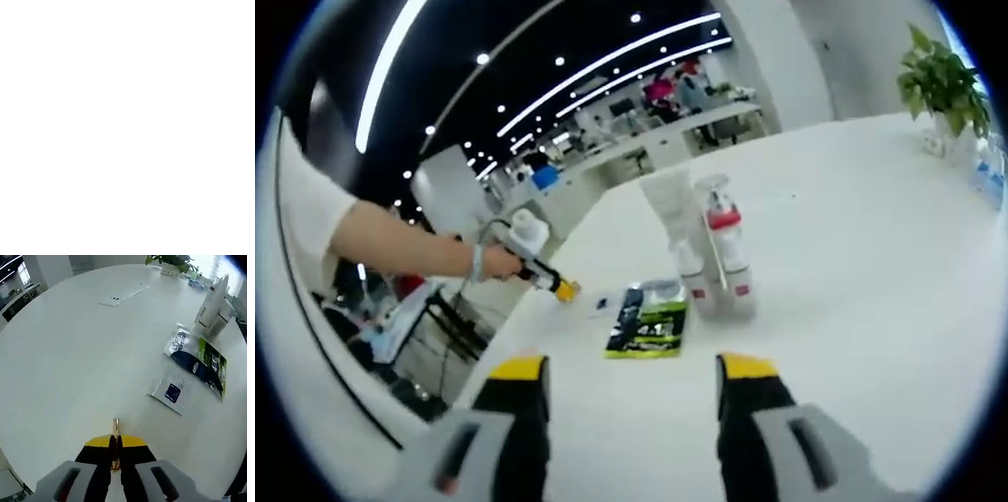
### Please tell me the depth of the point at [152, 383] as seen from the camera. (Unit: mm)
150 mm

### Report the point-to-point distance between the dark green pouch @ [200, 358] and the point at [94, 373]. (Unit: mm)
192 mm

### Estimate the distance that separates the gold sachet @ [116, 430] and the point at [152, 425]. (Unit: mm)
47 mm

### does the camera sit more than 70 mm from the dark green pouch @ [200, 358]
Yes

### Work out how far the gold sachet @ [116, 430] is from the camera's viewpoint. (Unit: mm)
123 mm

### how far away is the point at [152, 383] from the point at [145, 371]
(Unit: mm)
21 mm

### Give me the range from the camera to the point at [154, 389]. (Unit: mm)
147 mm

